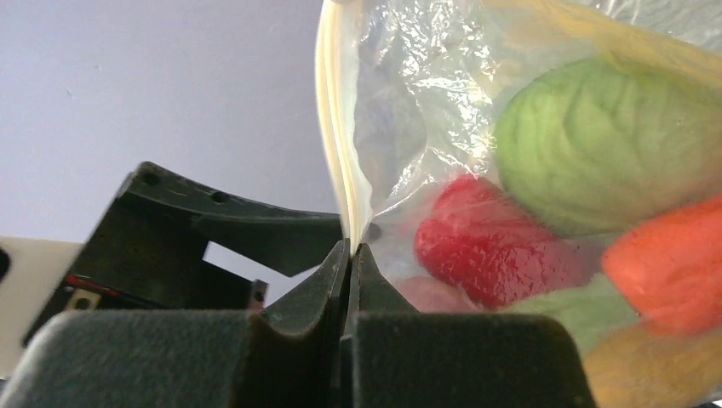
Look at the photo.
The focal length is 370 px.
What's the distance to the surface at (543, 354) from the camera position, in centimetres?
Close to 3 centimetres.
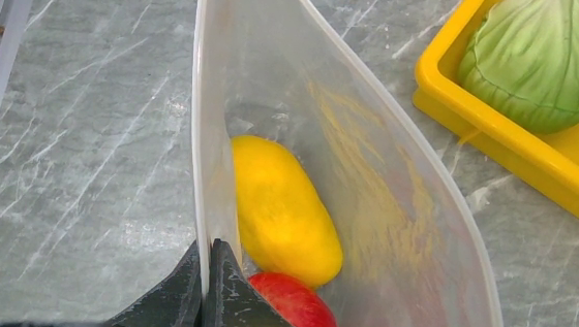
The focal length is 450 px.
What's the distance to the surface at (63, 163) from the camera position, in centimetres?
Close to 34 centimetres.
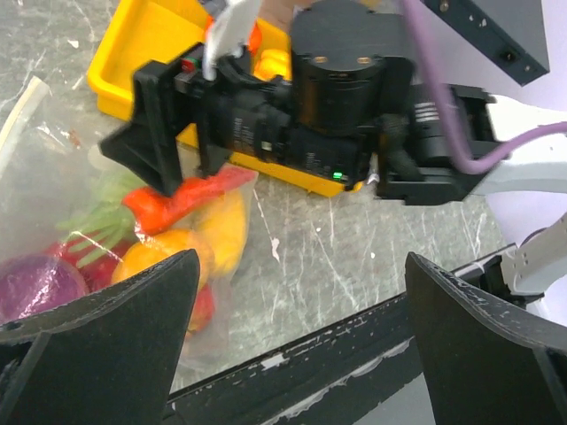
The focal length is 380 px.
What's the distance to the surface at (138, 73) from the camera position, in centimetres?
Close to 23 centimetres.
